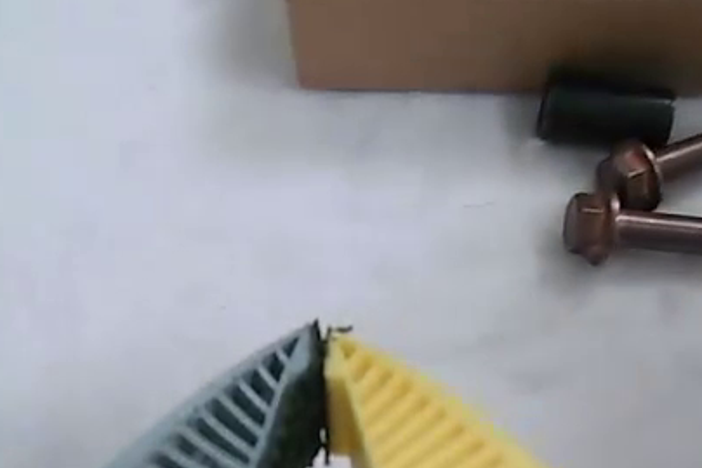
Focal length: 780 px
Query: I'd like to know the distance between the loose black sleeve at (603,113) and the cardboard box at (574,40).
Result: 2.9 centimeters.
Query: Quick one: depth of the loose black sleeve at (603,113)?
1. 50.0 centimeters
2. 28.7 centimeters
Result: 2. 28.7 centimeters
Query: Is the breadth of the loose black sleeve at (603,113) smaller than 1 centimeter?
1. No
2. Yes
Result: 1. No
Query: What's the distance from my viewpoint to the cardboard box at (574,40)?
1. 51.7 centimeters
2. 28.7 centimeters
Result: 2. 28.7 centimeters
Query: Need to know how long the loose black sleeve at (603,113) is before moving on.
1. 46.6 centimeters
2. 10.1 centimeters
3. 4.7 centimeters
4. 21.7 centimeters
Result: 3. 4.7 centimeters
